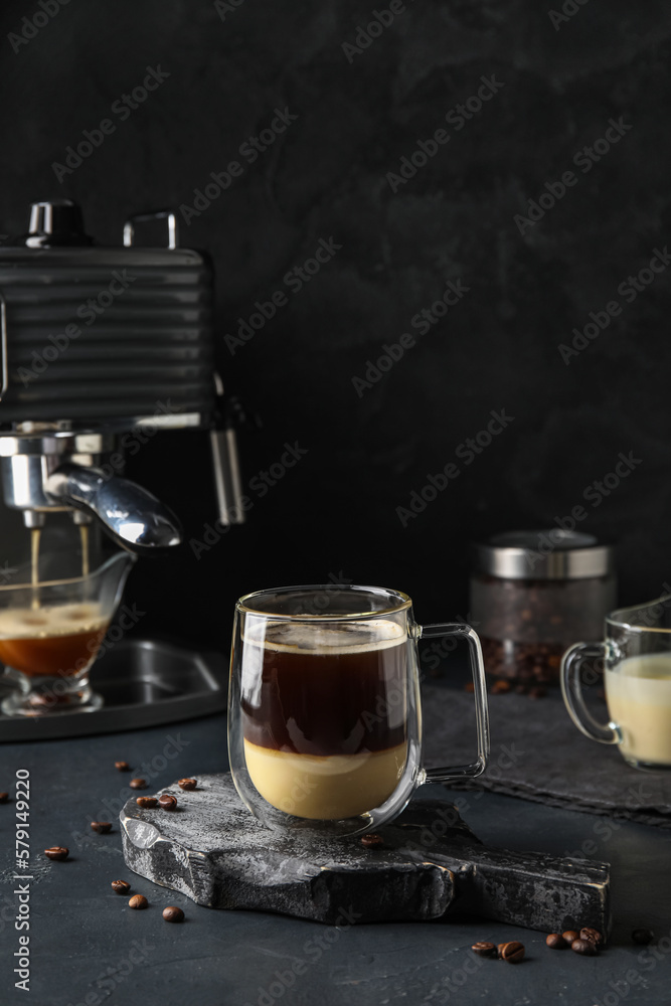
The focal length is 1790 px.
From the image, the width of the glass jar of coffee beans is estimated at 3.6 inches.
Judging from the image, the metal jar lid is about 3.4 inches long.
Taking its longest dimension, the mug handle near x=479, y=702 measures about 2.7 inches.
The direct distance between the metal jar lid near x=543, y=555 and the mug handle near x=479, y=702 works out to 12.1 inches.
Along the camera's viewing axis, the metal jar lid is 43.1 inches out.
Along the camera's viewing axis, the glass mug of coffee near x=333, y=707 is 29.8 inches out.
